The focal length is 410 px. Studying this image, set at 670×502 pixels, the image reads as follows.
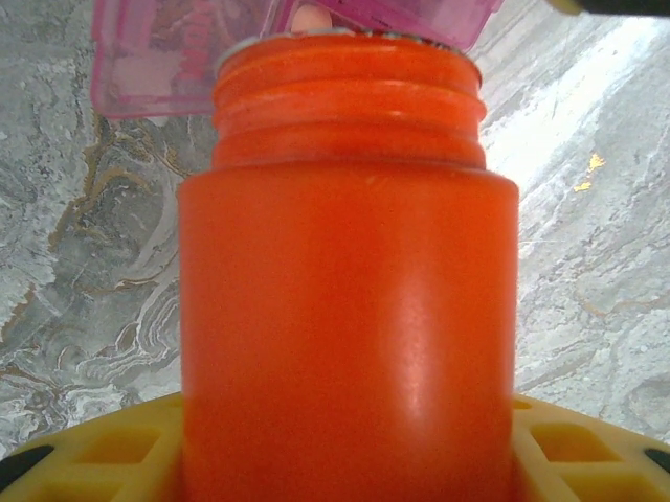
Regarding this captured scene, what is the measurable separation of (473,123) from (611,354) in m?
0.136

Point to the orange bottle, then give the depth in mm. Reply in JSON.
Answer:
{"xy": [347, 314], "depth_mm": 51}

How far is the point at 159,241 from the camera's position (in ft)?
0.437

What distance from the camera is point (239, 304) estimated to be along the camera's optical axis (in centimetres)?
5.4

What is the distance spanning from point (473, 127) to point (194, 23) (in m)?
0.079

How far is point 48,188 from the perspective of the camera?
0.410 ft

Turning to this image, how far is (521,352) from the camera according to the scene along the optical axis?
0.155 meters

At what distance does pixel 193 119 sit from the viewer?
11.4cm

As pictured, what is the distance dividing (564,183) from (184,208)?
0.110 metres

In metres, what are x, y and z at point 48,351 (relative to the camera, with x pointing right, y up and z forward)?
(-0.113, -0.039, 0.158)

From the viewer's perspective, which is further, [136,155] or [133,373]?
[133,373]

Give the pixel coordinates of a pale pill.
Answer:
[309, 18]

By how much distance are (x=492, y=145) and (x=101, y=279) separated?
135mm

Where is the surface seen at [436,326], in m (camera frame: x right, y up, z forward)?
(0.012, -0.010, 0.053)

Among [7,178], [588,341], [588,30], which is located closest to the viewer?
[588,30]

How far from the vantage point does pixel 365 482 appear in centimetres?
5.3

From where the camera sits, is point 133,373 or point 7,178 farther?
point 133,373

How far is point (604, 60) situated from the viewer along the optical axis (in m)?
0.105

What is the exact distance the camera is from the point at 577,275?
5.42 inches
